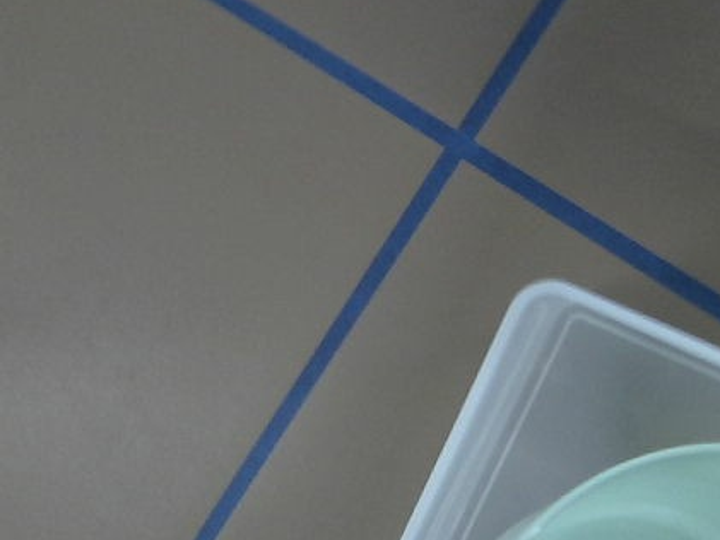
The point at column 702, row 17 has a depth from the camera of 14 in.
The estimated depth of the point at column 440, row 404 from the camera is 15 in.
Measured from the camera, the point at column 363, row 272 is 16 in away.
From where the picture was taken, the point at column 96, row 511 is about 18 in away.
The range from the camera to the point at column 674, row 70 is 14 in.
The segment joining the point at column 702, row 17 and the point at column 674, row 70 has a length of 1 in.
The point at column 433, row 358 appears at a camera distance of 15 in.
